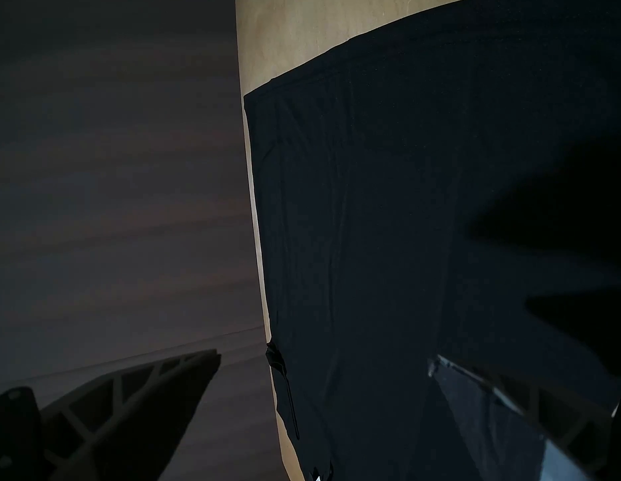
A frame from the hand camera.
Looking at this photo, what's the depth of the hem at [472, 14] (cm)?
13 centimetres
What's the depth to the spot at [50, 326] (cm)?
99 centimetres
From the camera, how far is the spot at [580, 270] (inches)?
4 inches
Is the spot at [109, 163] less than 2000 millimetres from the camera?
yes
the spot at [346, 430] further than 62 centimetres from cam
no
